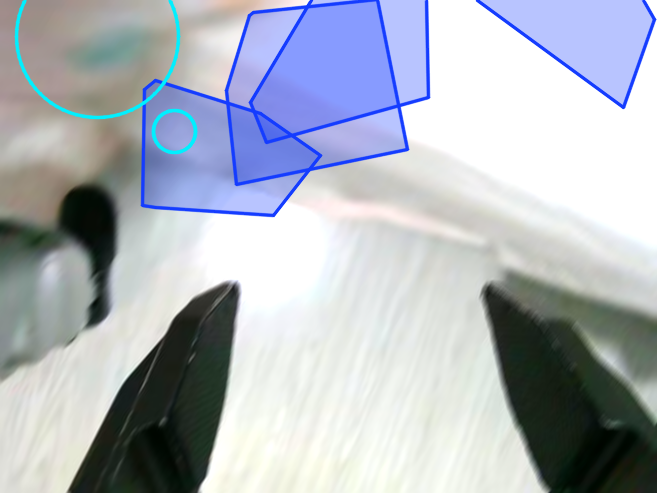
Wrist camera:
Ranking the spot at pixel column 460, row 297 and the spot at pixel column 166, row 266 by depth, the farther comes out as the spot at pixel column 460, row 297.
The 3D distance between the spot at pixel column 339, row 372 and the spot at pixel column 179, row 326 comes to 57.3 cm.
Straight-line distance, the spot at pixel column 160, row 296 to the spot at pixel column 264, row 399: 20.6 cm.
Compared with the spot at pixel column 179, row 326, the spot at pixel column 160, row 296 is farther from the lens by 46.9 cm.
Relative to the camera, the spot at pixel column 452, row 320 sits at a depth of 66.8 cm.
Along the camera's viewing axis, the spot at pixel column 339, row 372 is 62.4 cm out.
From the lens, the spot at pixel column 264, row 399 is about 59.7 cm away.
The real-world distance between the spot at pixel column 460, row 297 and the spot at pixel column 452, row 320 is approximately 4.0 cm.
